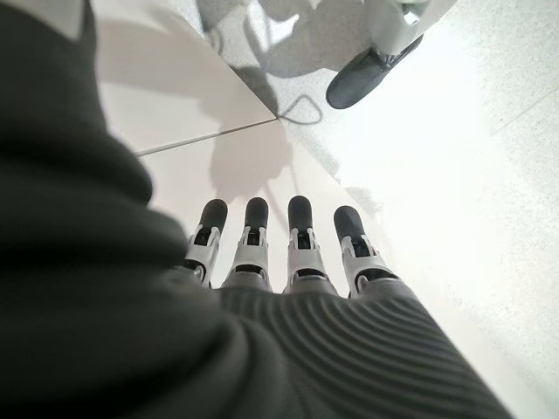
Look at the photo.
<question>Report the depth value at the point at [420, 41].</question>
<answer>Its depth is about 46 cm.</answer>
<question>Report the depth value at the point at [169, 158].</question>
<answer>Its depth is about 18 cm.</answer>
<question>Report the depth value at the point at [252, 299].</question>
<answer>Its depth is about 7 cm.</answer>
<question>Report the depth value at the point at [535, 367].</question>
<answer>Its depth is about 55 cm.</answer>
